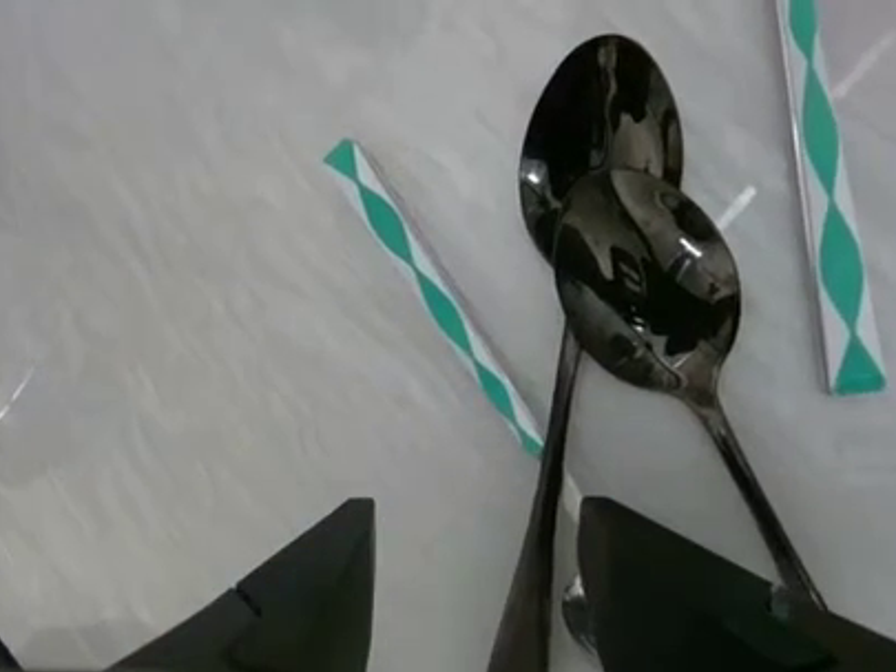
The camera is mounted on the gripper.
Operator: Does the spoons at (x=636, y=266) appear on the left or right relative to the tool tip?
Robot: right
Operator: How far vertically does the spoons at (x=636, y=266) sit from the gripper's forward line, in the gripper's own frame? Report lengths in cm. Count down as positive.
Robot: -2.7
